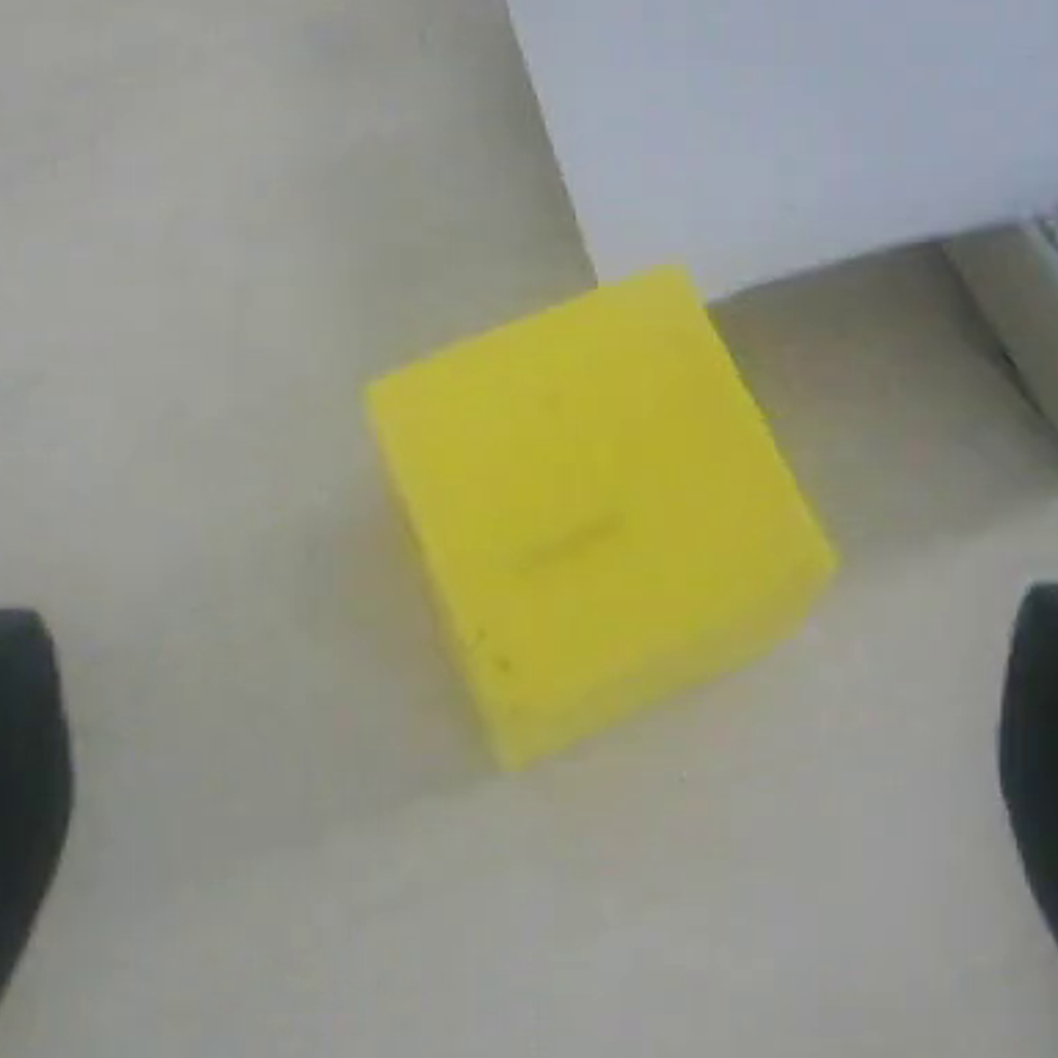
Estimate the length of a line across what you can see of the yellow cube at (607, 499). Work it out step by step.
Actual size: about 6.3 cm
Opposite edges: (427, 585), (766, 425)
Size in pixels = sqrt((766 - 427)^2 + (585 - 425)^2) = 375 px
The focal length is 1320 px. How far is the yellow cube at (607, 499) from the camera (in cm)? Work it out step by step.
Distance = focal length * actual size / size in pixels = 1320 * 6.3 / 375 = 22.2 cm
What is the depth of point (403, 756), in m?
0.261
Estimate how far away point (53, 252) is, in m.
0.302
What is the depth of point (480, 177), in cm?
31.1
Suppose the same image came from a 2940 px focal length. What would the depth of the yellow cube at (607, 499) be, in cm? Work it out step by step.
Distance = focal length * actual size / size in pixels = 2940 * 6.3 / 375 = 49.4 cm
